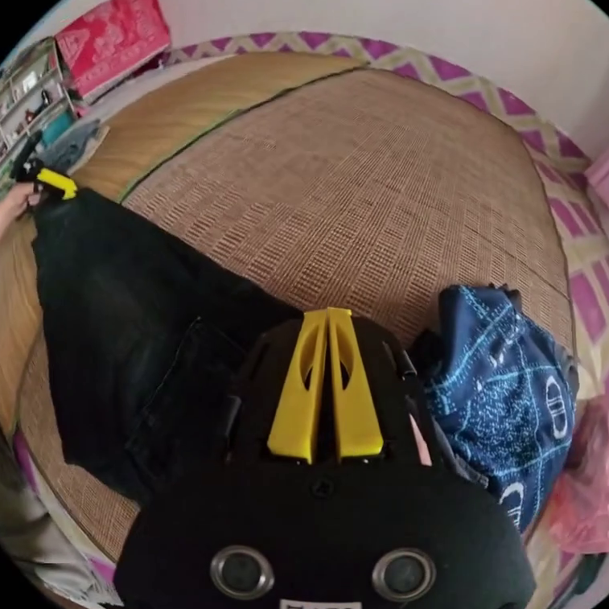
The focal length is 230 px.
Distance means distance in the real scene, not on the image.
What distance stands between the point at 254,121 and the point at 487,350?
0.773 meters

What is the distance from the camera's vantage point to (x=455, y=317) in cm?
23.1

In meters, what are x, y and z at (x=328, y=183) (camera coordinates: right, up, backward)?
(0.044, 0.241, -0.424)

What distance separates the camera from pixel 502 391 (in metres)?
0.200

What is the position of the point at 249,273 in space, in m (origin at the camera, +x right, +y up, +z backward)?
(-0.081, 0.046, -0.334)

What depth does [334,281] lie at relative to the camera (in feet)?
1.080

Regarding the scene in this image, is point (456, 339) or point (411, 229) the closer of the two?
point (456, 339)

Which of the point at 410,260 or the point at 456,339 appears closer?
the point at 456,339

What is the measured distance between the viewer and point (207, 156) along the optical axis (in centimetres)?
47.2

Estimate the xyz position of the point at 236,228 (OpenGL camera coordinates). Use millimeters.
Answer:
(-116, 128, -369)

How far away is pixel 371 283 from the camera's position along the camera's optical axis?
33.0 centimetres

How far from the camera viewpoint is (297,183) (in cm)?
42.2

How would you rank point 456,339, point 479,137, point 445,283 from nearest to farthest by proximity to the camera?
point 456,339 → point 445,283 → point 479,137

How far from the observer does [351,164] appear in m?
0.456

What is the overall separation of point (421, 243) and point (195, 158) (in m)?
0.548

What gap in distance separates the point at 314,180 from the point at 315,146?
150 mm

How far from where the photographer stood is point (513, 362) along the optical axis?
217 mm

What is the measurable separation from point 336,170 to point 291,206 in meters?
0.150

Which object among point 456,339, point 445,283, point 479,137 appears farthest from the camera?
point 479,137

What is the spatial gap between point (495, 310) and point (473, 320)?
1.86 inches

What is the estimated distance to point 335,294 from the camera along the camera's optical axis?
1.052ft

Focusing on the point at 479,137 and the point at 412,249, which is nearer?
the point at 412,249

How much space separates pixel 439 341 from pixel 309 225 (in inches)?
10.54
